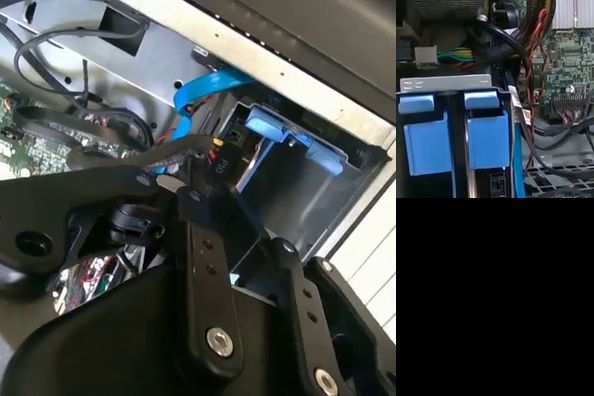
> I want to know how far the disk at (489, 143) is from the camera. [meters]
approx. 0.154 metres
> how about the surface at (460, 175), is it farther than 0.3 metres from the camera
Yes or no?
no
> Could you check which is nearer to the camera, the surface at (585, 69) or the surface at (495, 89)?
the surface at (495, 89)
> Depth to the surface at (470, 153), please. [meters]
approx. 0.152 metres
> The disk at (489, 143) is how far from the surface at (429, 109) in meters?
approx. 0.034 metres
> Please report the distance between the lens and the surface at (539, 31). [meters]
approx. 0.229 metres
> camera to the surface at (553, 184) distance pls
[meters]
approx. 0.258 metres
